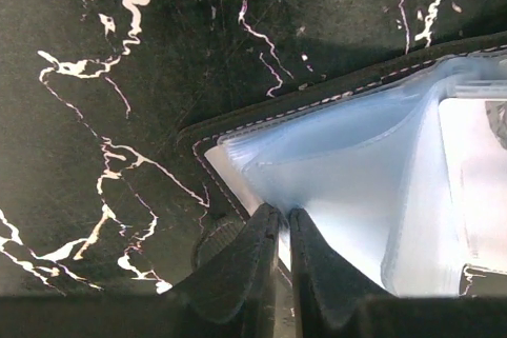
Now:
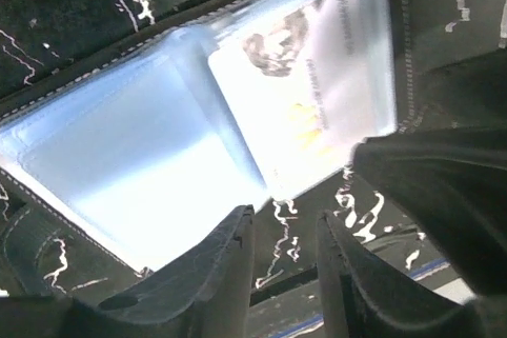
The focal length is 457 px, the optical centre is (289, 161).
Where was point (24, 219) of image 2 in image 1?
[220, 231]
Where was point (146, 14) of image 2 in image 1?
[425, 35]
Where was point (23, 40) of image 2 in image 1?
[283, 49]
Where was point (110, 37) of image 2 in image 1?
[375, 57]
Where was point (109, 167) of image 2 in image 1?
[324, 198]
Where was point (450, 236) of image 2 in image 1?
moved
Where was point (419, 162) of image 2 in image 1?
moved
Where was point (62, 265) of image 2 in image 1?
hidden
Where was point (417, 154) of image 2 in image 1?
moved
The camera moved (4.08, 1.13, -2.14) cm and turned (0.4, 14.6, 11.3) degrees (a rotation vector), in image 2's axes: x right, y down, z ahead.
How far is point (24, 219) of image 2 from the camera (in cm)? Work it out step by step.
Same point in image 1: (220, 231)
Lens distortion: small
Corrected for the turn = (220, 231) rotated by (-0.4, -14.6, -11.3) degrees = (111, 264)
Parallax in x = 111 − 24 = 87 px
Pixels from centre = 111 − 289 = -178 px
Depth = (focal length × move right − pixels from centre × move ahead) ÷ parallax = (457 × 4.08 − (-178) × (-2.14)) ÷ 87 = (1864.56 − 380.92) ÷ 87 = 1483.64 ÷ 87 = 17.1 cm
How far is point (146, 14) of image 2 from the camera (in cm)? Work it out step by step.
Same point in image 1: (425, 35)
Lens distortion: small
Corrected for the turn = (425, 35) rotated by (-0.4, -14.6, -11.3) degrees = (280, 31)
Parallax in x = 280 − 146 = 134 px
Pixels from centre = 280 − 289 = -9 px
Depth = (focal length × move right − pixels from centre × move ahead) ÷ parallax = (457 × 4.08 − (-9) × (-2.14)) ÷ 134 = (1864.56 − 19.26) ÷ 134 = 1845.3 ÷ 134 = 13.8 cm
